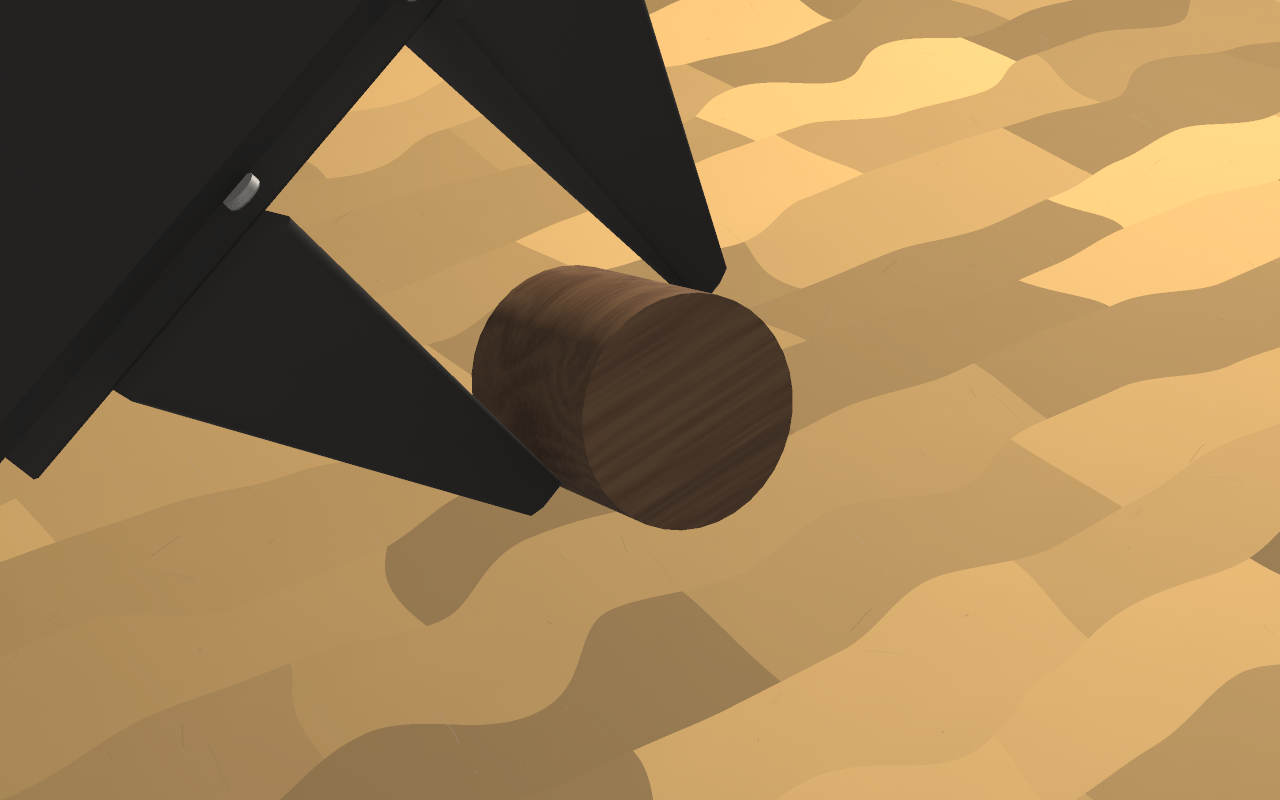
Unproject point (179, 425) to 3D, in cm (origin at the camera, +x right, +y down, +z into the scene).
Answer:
(-19.9, 1.1, 91.8)

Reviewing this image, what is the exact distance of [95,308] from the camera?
0.25 meters

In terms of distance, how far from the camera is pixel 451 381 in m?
0.27

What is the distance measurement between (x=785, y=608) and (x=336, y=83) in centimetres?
58.1

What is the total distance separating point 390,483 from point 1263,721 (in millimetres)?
359

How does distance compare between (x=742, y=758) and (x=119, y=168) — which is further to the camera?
(x=742, y=758)

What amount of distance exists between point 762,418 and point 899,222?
32.14 inches

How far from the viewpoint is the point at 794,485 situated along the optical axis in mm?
893

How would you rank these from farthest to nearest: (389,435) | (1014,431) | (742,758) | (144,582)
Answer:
(1014,431) > (144,582) > (742,758) > (389,435)

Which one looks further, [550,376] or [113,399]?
[113,399]

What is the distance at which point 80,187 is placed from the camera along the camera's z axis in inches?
9.57

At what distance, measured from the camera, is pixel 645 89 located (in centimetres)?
27.9

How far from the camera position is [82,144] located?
0.24 meters

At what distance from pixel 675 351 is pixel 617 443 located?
14 millimetres

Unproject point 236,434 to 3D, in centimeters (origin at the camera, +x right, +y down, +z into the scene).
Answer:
(-17.3, 1.5, 91.4)

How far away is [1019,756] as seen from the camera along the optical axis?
759 mm

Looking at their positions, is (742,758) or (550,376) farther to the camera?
(742,758)

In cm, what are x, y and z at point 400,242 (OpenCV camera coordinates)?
(-11.9, -7.8, 105.7)

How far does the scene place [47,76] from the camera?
0.24m

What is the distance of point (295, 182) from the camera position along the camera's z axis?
1107 millimetres

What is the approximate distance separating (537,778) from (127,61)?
52.9 cm

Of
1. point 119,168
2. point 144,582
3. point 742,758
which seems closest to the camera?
point 119,168

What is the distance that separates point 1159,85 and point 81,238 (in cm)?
106.8
